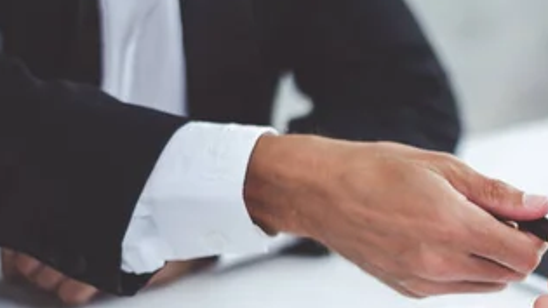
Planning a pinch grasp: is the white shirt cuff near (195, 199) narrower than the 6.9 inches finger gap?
Yep
